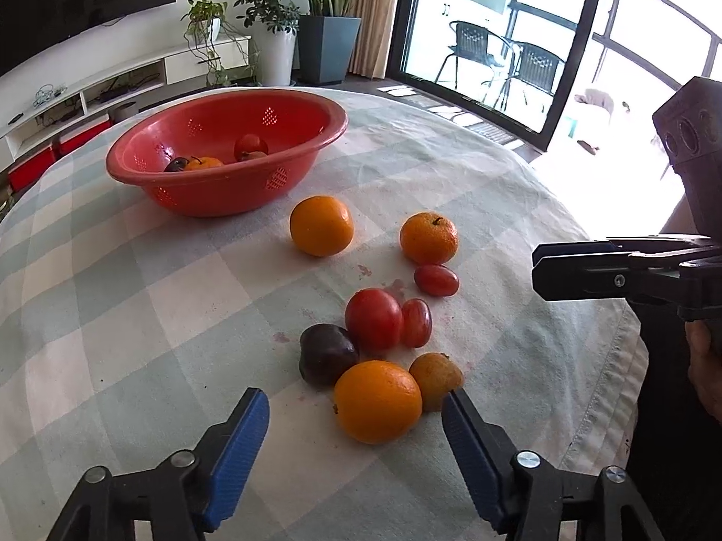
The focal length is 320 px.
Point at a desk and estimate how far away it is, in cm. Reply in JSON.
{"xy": [103, 290], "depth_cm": 16.8}
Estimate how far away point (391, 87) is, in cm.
201.8
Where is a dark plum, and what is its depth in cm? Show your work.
Pixel: (326, 353)
Endpoints: (301, 375), (348, 331)
Span in pixels = √((348 − 301)² + (375 − 331)²) = 64 px
Real span ≈ 3.0 cm
Depth = focal length × real span ÷ span in pixels = 320 × 3.0 ÷ 64 = 15.0 cm
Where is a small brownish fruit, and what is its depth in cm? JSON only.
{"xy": [435, 376], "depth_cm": 14.2}
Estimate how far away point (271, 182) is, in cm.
19.6
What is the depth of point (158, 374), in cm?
14.4
